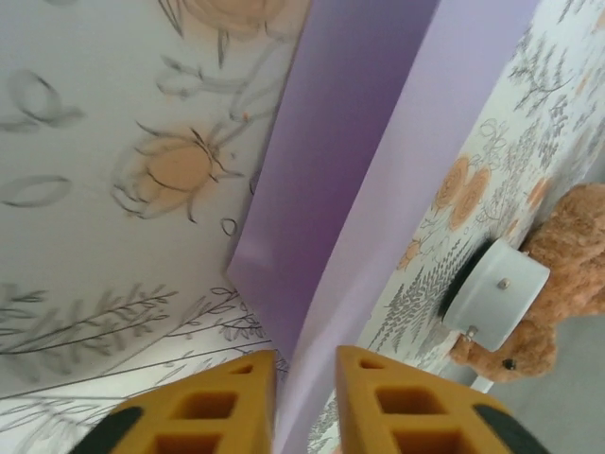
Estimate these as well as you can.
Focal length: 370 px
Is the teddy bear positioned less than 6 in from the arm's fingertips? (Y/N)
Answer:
N
